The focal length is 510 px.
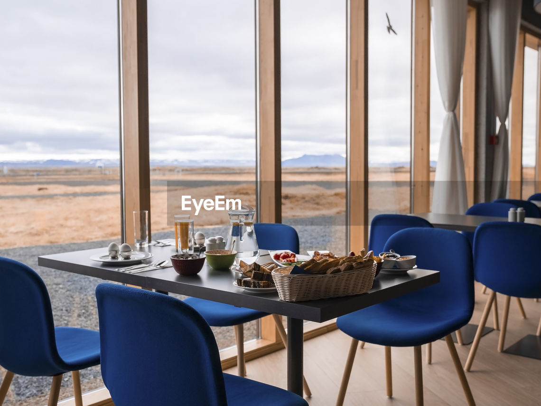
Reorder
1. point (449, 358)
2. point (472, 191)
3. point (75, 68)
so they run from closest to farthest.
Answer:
point (75, 68) → point (449, 358) → point (472, 191)

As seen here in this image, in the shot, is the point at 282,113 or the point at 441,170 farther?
the point at 441,170

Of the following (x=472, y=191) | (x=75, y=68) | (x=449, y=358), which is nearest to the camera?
(x=75, y=68)

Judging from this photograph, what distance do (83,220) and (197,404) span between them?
5.87 feet

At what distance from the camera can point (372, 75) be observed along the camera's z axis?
14.0 ft

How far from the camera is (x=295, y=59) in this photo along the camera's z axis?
3.67 m

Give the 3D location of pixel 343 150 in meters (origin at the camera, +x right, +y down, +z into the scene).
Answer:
(0.57, -0.42, 4.04)

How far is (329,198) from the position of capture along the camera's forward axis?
421 cm

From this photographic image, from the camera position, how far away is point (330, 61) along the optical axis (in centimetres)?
392

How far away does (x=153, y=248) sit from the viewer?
2224mm

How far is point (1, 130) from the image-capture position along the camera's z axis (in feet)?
7.30

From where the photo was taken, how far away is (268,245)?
2.62 m

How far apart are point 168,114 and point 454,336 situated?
2.34 metres

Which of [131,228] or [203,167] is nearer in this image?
[131,228]

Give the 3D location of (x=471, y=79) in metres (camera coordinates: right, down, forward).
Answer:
(2.28, -1.40, 5.84)

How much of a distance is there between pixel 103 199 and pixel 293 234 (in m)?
1.01

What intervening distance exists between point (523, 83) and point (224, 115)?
5.54m

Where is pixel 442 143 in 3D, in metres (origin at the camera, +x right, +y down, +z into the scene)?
(1.60, -0.56, 4.79)

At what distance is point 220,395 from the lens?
1.05 m

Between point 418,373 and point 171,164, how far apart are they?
1721 millimetres

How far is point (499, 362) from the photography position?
291 cm

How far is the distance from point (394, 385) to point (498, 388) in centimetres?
51
